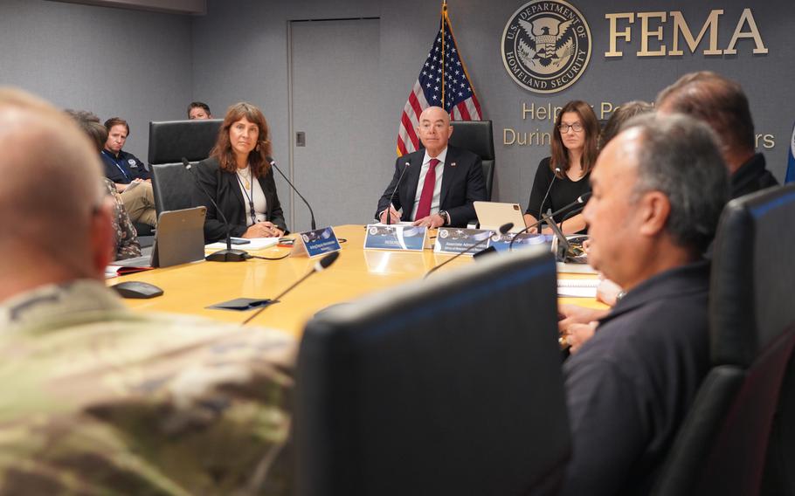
Check whether the distance from the camera to the gooseneck microphone located at 229,250 is below 35 feet.
Yes
The spot at pixel 386,375 is how far from the camera?
About 7.7 feet
From this vantage point, how far off is the spot at pixel 475,282?
About 8.1 feet
What's the camera's distance to the spot at pixel 665,60?
About 24.0 feet
the depth at the spot at pixel 160,396?
About 7.9 feet
Can you measure the gooseneck microphone located at 229,250 to the spot at pixel 386,375?
About 8.8 feet
